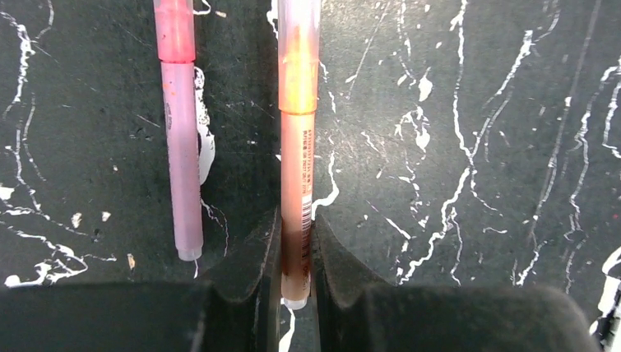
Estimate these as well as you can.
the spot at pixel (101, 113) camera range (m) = 0.130
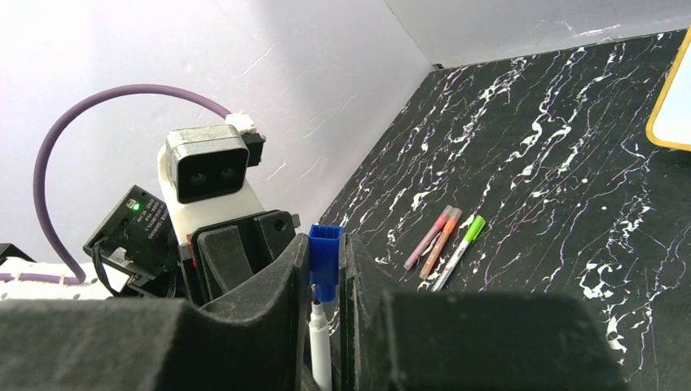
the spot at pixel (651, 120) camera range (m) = 0.372
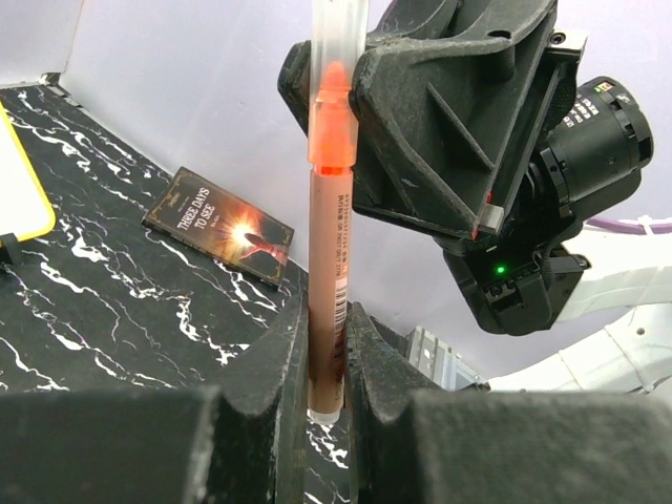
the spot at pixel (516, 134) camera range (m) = 0.177
